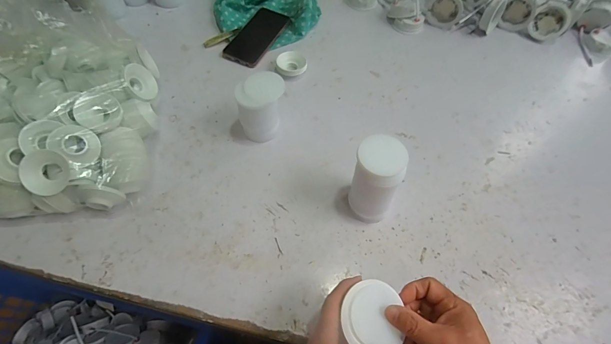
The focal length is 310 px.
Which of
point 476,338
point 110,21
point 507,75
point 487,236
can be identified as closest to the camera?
point 476,338

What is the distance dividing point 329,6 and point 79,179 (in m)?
0.600

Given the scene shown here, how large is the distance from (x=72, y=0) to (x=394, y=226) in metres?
0.606

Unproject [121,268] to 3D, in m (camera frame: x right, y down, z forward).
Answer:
(-0.239, 0.125, 0.399)

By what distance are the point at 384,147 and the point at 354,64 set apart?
0.306 m

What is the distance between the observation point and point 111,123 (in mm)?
432

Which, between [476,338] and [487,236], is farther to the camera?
[487,236]

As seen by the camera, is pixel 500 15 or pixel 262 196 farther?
pixel 500 15

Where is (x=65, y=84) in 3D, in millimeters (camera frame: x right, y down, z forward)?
(-364, -132, 464)

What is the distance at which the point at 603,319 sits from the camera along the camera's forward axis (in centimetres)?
37.8

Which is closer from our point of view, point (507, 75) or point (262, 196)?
point (262, 196)

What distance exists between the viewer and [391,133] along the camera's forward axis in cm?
52.4

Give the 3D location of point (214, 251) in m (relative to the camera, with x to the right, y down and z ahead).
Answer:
(-0.123, 0.107, 0.413)

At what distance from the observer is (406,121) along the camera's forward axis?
21.03 inches

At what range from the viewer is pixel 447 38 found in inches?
26.31

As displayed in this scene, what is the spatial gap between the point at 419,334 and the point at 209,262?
264 mm

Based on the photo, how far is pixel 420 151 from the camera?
50.8 cm

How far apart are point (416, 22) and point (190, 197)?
1.908 ft

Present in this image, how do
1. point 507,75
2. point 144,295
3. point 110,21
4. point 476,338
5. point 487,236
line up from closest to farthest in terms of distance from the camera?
point 476,338, point 144,295, point 487,236, point 110,21, point 507,75

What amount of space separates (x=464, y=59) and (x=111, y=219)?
0.703m

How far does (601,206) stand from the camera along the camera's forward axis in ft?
1.499

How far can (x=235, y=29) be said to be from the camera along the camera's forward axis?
0.643 metres

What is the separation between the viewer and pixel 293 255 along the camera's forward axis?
411mm
